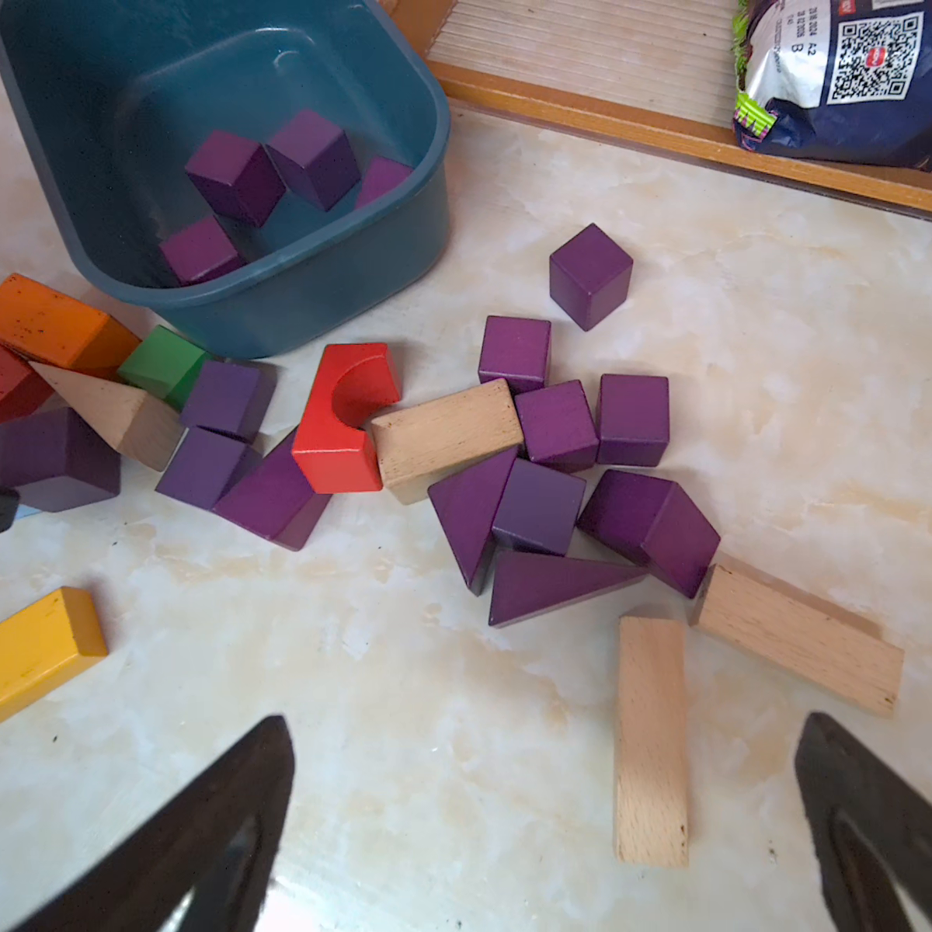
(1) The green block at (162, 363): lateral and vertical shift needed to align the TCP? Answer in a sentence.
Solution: You'd go 18.0 cm left and 1.3 cm up.
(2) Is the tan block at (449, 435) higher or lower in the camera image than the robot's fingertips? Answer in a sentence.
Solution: The tan block at (449, 435) is higher in the camera image.
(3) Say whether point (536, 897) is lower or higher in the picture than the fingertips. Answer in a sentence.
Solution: In the picture, point (536, 897) appears lower than the fingertips.
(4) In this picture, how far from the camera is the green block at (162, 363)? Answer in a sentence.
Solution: It's about 24.6 cm away.
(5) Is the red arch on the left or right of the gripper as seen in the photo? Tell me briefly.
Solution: Left, judging by the image.
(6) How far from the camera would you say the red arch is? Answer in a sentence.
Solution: It's roughly 20.1 cm from the lens.
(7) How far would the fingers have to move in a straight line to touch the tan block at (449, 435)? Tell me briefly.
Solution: About 13.9 cm from the tan block at (449, 435).
